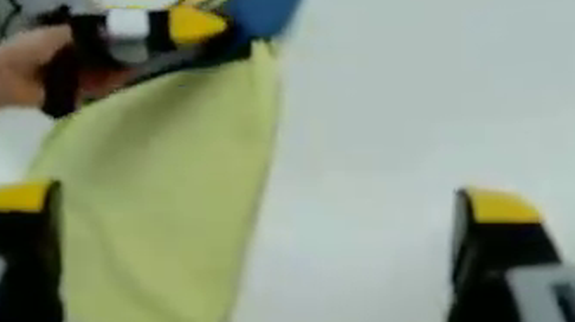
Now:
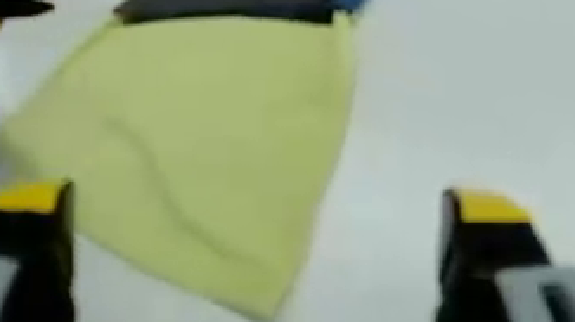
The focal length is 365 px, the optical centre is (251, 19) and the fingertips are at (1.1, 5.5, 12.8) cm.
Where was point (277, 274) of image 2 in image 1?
out of view
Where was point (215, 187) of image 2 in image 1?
[152, 246]
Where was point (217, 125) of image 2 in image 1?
[152, 185]
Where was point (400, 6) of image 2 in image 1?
[324, 16]
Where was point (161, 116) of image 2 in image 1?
[108, 188]
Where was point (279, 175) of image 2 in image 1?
[206, 223]
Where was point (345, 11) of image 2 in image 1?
[263, 39]
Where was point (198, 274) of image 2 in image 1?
out of view
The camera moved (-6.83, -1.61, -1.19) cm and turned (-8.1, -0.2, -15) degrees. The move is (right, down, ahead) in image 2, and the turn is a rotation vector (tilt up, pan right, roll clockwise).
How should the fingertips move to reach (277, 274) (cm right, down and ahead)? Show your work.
In image 1: out of view, so can't triangulate
Depth ≈ 15.4 cm
Right of the camera ≈ 1.3 cm
Down from the camera ≈ 13.1 cm
Offset = (right, down, depth) − fingertips = (1.3, 13.1, 15.4) − (1.1, 5.5, 12.8) = (0.2, 7.6, 2.6) cm
Between the fingers? no
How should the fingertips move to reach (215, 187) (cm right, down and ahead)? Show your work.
In image 1: (152, 246)
Lens distortion: too large to triangulate
Depth ≈ 21.4 cm
Right of the camera ≈ -2.3 cm
Down from the camera ≈ 10.7 cm
Offset = (right, down, depth) − fingertips = (-2.3, 10.7, 21.4) − (1.1, 5.5, 12.8) = (-3.4, 5.2, 8.6) cm
Between the fingers? no
